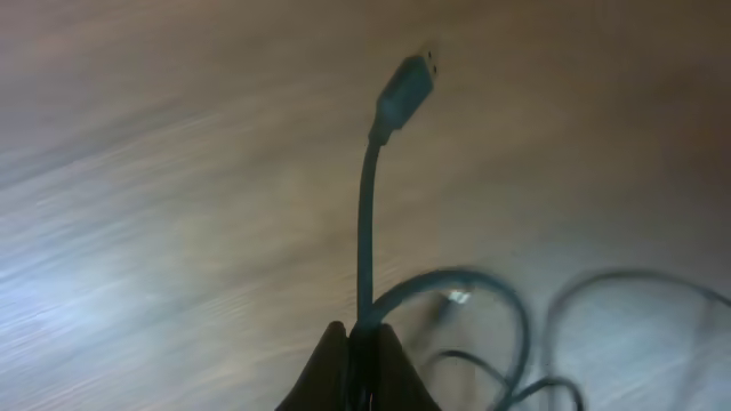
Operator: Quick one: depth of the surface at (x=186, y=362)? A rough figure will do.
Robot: 209 mm.
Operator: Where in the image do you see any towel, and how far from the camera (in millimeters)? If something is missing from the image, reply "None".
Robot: None
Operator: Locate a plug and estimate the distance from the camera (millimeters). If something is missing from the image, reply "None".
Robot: (x=408, y=79), 224 mm
